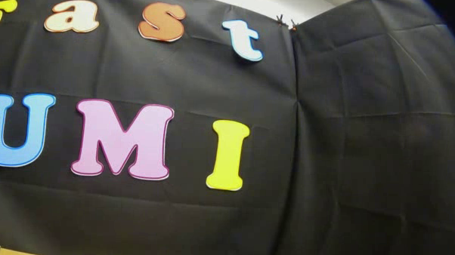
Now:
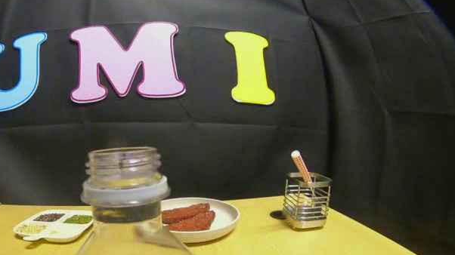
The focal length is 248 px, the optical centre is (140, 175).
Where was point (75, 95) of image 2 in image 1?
[75, 167]
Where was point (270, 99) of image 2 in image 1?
[238, 186]
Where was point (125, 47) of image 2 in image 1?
[125, 128]
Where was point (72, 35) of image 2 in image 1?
[79, 105]
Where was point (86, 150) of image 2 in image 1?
[78, 214]
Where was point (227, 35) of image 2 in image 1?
[215, 123]
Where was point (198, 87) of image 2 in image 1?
[180, 172]
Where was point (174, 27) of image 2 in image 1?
[170, 112]
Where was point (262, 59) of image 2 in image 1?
[240, 149]
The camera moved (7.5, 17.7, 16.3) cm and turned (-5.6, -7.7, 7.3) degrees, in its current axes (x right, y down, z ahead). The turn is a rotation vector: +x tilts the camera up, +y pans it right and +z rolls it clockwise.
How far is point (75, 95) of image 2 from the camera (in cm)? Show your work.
Same point in image 1: (75, 167)
Lens distortion: too large to triangulate
Depth ≈ 68.9 cm
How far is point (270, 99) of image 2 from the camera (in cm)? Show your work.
Same point in image 1: (238, 186)
Lens distortion: too large to triangulate
Depth ≈ 67.1 cm
